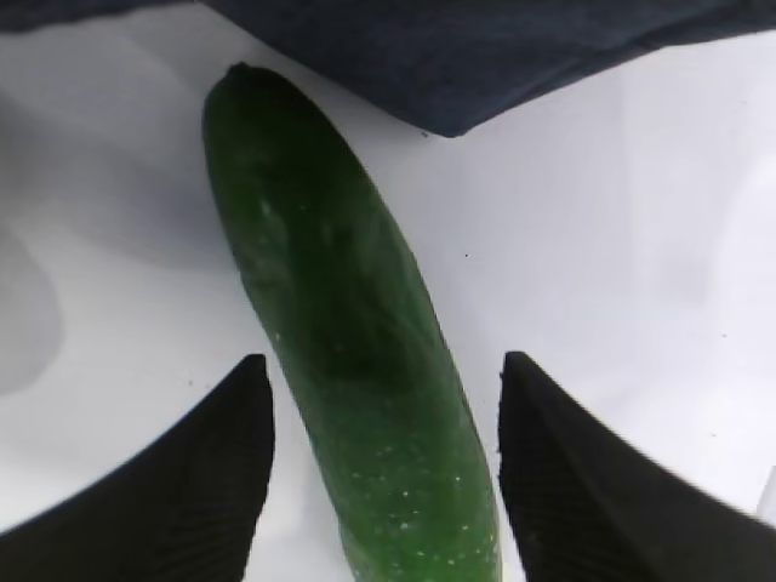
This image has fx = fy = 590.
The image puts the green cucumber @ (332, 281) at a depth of 13.0 cm.
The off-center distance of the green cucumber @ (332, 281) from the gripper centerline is 1.1 cm to the left.
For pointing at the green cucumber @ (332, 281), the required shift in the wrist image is up.
